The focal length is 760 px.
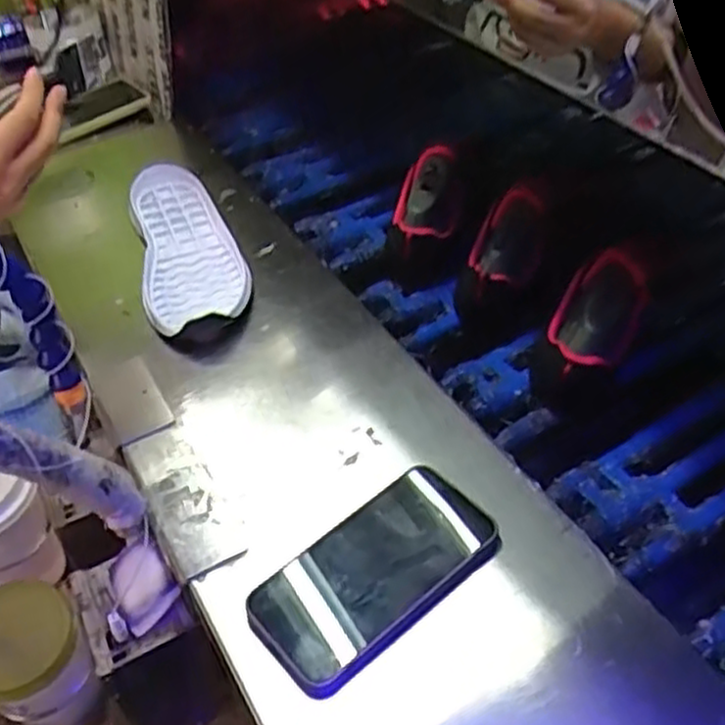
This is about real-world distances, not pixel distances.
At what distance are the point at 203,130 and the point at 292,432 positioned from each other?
0.630 m

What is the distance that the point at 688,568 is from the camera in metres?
0.547

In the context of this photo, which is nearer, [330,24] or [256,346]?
[256,346]

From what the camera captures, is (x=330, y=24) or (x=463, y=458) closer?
(x=463, y=458)

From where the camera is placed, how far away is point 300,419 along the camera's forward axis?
0.609 metres

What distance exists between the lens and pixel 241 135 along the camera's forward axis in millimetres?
1061

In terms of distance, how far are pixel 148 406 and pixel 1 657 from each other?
20.9 cm

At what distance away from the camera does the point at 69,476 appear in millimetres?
490

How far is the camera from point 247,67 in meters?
1.277

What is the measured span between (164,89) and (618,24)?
566 mm

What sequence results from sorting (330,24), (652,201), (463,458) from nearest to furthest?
(463,458)
(652,201)
(330,24)

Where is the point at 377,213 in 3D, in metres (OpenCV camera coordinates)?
(0.018, -0.173, 0.880)

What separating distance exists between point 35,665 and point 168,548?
0.359ft

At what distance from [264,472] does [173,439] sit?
8.3cm

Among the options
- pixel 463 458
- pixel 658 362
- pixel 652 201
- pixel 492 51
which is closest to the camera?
pixel 463 458

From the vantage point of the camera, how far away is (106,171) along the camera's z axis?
104.2 centimetres

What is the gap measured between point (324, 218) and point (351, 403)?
34.5 cm

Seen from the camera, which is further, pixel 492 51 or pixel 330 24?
pixel 330 24

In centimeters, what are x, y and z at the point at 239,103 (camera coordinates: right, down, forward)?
(-18.7, -39.4, 115.9)

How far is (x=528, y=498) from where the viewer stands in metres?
0.549

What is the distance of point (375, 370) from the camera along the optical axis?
643mm

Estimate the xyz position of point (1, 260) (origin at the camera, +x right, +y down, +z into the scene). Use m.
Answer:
(-0.253, -0.072, 0.534)

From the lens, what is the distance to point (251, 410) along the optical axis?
2.004 feet
